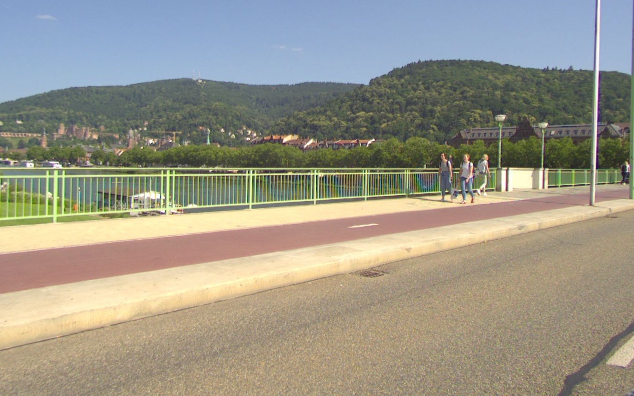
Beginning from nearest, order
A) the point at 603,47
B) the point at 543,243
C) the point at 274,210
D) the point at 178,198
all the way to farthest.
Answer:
the point at 543,243, the point at 178,198, the point at 274,210, the point at 603,47

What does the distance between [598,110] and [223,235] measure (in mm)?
15024

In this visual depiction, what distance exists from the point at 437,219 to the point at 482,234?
1.63 meters

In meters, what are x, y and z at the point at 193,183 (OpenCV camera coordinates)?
(-2.91, -0.32, 10.80)

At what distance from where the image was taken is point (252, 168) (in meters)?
12.2

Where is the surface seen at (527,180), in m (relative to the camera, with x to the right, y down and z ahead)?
(11.09, -0.94, 26.37)

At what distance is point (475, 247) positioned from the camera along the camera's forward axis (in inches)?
362

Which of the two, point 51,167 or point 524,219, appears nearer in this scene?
point 51,167

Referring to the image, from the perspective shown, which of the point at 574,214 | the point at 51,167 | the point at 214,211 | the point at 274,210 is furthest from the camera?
the point at 574,214

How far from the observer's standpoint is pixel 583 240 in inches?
406

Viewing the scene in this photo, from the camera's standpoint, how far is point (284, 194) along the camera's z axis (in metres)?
12.9

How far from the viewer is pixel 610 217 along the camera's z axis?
1528 centimetres

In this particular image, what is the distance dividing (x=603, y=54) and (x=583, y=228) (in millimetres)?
8237

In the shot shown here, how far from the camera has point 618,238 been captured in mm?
10760

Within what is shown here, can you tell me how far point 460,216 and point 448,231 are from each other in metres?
2.79

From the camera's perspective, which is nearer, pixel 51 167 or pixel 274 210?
pixel 51 167

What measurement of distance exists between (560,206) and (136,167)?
13.2 meters

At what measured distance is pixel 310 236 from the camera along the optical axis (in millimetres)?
8372

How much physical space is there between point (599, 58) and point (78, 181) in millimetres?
17195

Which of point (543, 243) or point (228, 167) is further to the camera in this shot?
point (228, 167)

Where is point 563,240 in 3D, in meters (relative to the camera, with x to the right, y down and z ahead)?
(4.99, 0.81, 10.32)

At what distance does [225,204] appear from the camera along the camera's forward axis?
11.6m

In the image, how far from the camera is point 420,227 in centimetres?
999
